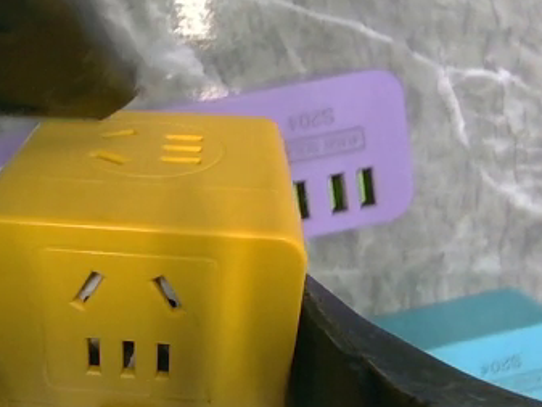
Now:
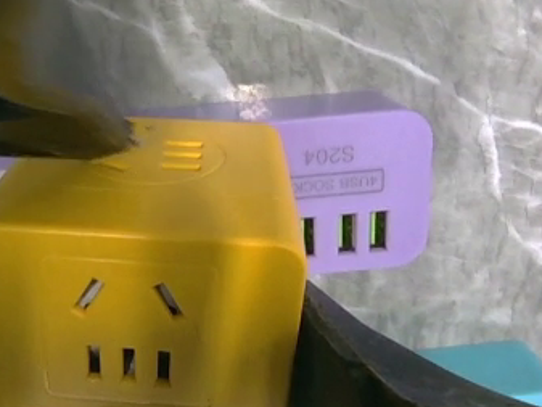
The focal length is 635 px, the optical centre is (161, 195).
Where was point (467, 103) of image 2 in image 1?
[421, 58]
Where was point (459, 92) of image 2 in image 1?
[412, 48]
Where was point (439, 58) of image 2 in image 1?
[389, 18]
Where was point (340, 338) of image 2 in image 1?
on the gripper
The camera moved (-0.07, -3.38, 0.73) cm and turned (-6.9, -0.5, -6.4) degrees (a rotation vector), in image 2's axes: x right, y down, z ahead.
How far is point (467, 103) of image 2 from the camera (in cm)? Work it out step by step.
Match in image 1: (421, 58)
Lens distortion: small
Corrected for the turn = (421, 58) rotated by (6.9, 0.5, 6.4) degrees = (454, 7)
Disparity in y = 7 − 103 = -96 px
Pixels from centre = 7 − 195 = -188 px
Depth = (focal length × move down − pixels from centre × move ahead) ÷ disparity = (635 × (-3.38) − (-188) × 0.73) ÷ (-96) = (-2146.3 − (-137.24)) ÷ (-96) = -2009.06 ÷ (-96) = 20.9 cm
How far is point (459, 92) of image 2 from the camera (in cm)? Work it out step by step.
Match in image 1: (412, 48)
Lens distortion: small
Corrected for the turn = (412, 48) rotated by (6.9, 0.5, 6.4) degrees = (447, -5)
Disparity in y = -5 − 92 = -97 px
Pixels from centre = -5 − 195 = -200 px
Depth = (focal length × move down − pixels from centre × move ahead) ÷ disparity = (635 × (-3.38) − (-200) × 0.73) ÷ (-97) = (-2146.3 − (-146)) ÷ (-97) = -2000.3 ÷ (-97) = 20.6 cm
